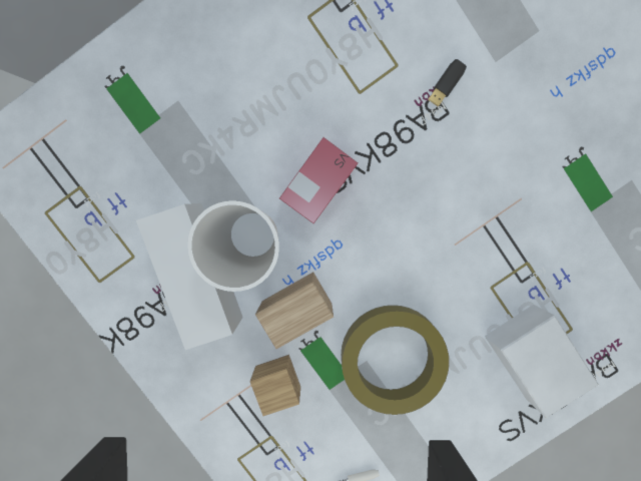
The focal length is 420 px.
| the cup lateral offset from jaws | Left: 7.2 cm. |
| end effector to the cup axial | 30.5 cm. |
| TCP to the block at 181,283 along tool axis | 25.6 cm. |
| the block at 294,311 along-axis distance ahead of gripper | 25.9 cm. |
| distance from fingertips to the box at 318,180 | 29.6 cm. |
